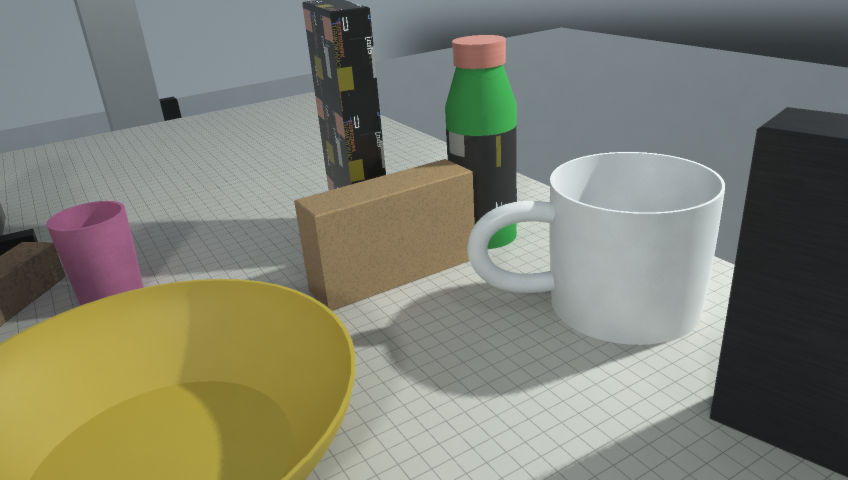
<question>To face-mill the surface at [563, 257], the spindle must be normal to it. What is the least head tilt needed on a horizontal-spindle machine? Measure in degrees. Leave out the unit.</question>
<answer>2</answer>
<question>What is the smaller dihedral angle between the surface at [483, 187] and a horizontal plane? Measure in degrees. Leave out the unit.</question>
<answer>90</answer>
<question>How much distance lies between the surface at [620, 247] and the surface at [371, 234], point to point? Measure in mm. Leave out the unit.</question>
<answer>130</answer>
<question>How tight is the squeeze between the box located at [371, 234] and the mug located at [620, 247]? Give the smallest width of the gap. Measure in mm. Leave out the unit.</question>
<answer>46</answer>
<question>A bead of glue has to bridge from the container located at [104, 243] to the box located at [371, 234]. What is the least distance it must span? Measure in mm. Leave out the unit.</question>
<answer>99</answer>
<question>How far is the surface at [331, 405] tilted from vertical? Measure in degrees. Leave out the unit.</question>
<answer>39</answer>
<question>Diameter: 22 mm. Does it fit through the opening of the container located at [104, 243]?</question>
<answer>Yes.</answer>
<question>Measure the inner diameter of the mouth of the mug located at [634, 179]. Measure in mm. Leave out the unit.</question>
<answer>77</answer>
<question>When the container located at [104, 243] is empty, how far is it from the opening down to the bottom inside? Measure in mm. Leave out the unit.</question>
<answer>48</answer>
